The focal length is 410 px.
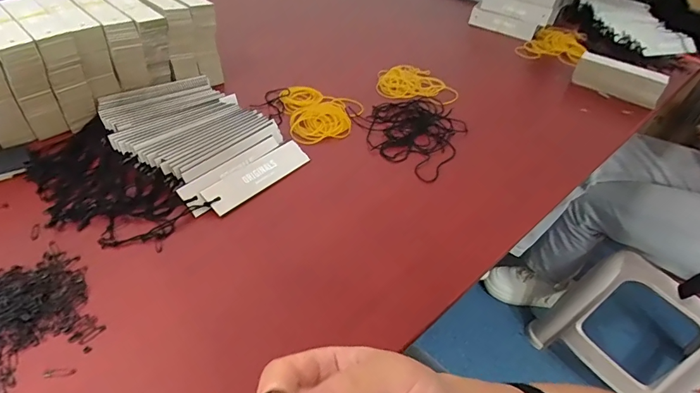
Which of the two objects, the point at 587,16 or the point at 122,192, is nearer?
the point at 122,192

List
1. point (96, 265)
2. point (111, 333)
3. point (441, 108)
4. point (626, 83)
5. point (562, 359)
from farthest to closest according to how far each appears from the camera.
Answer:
point (562, 359)
point (626, 83)
point (441, 108)
point (96, 265)
point (111, 333)

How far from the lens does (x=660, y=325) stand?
1.299m

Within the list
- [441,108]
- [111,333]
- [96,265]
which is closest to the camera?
[111,333]

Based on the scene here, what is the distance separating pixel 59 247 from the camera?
0.362m

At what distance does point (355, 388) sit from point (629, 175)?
1.023 metres

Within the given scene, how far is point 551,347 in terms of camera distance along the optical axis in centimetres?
120.9

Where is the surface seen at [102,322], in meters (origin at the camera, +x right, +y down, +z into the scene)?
(-0.189, 0.096, 0.315)

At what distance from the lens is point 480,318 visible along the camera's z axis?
1.289 meters

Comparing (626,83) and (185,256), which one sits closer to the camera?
(185,256)

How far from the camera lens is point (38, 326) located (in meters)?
0.307

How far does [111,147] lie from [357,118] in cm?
28.9

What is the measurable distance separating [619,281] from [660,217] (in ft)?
0.599

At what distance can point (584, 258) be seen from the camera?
1111mm

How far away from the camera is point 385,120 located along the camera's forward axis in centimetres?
55.7

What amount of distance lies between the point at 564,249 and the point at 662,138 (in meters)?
0.350

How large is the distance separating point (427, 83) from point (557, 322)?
909 millimetres

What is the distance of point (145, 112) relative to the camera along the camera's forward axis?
46.9 cm

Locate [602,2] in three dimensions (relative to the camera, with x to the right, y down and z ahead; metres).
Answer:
(0.582, -0.447, 0.954)

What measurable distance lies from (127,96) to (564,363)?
126.1 cm

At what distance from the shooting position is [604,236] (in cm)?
103.1

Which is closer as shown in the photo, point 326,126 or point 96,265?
point 96,265

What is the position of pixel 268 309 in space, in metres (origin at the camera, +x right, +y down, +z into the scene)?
(-0.071, 0.098, 0.358)
